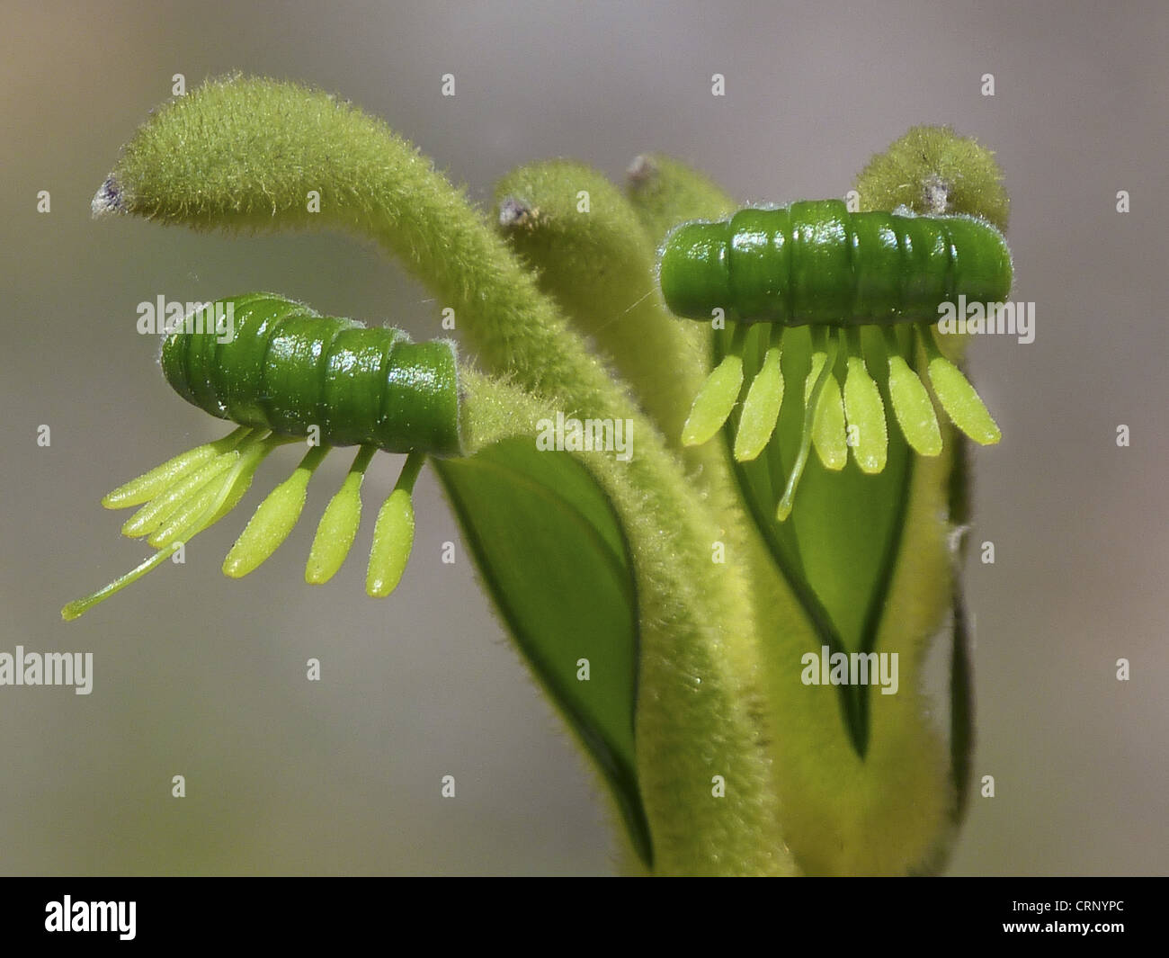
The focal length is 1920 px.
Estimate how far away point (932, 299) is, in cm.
12.5
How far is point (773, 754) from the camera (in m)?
0.138
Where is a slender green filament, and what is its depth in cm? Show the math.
Pixel: (807, 428)
Edge pixels: (782, 520), (834, 337)
Size in pixels = sqrt((834 - 782)^2 + (520 - 337)^2) = 190 px
Physical size ≈ 1.3 cm
Distance from the camera = focal length * physical size / size in pixels = 1920 * 1.3 / 190 = 13.1 cm
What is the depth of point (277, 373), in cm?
12.1
